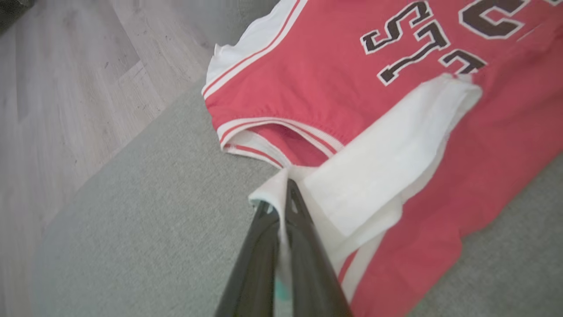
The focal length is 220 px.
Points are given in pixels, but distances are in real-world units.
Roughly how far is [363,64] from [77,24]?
1.667 meters

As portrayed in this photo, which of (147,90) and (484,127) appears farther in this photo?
(147,90)

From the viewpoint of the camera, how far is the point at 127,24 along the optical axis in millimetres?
968

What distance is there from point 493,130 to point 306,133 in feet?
0.372

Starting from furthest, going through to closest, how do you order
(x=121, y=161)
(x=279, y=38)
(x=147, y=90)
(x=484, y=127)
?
(x=147, y=90), (x=121, y=161), (x=279, y=38), (x=484, y=127)

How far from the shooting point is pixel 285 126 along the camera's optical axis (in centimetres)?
17.2

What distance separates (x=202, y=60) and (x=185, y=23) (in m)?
0.245

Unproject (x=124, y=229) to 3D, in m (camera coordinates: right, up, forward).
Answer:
(-0.152, -0.060, 0.204)

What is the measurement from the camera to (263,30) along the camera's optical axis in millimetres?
240

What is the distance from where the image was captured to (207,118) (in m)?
0.217

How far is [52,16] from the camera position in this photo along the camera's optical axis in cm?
124.1

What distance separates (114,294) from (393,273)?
23.0 cm

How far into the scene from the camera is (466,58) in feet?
0.480

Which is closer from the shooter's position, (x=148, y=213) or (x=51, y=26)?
(x=148, y=213)

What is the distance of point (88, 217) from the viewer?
23.1 cm

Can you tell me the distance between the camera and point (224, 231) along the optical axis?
16.8 cm

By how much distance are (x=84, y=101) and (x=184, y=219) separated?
109.4cm

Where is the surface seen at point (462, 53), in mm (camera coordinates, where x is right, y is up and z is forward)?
(131, 83, 149)

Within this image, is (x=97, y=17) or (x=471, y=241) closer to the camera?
(x=471, y=241)

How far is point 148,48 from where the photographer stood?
2.876ft

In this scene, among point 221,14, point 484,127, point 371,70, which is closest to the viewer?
point 484,127

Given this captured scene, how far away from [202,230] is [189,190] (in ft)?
0.126

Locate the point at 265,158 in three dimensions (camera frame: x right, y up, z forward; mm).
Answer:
(-12, 7, 173)
